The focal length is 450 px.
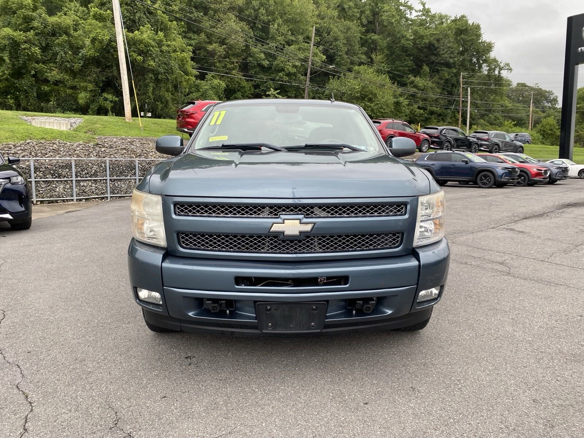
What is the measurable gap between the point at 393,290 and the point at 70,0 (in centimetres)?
5711

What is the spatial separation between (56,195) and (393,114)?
47.0m

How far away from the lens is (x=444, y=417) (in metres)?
2.39

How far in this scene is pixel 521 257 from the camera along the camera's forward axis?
6.25 meters

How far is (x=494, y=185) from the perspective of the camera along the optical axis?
1834 cm

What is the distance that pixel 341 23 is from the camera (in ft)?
215

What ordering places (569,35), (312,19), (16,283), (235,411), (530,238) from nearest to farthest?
1. (235,411)
2. (16,283)
3. (530,238)
4. (569,35)
5. (312,19)

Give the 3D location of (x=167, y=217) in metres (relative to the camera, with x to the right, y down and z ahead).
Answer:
(-0.73, -0.01, 2.63)

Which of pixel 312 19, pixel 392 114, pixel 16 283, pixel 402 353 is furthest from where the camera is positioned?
pixel 312 19

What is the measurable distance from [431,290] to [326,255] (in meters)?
0.72

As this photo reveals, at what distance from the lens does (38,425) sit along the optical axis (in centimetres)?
229

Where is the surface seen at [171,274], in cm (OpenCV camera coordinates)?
(-70, 32, 257)

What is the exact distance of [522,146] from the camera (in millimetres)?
33625

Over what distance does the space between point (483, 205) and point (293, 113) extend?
9.68 m

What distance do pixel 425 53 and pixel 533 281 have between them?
7043 cm

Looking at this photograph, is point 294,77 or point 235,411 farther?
point 294,77

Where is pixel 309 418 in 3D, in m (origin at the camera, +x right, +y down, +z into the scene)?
(0.09, 1.06, 2.38)

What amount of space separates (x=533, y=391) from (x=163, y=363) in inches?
91.4

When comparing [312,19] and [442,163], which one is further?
[312,19]

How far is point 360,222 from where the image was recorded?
2617 mm

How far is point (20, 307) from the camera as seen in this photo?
4.05 meters

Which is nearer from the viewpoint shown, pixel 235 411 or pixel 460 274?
pixel 235 411

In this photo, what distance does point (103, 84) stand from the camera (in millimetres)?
36406
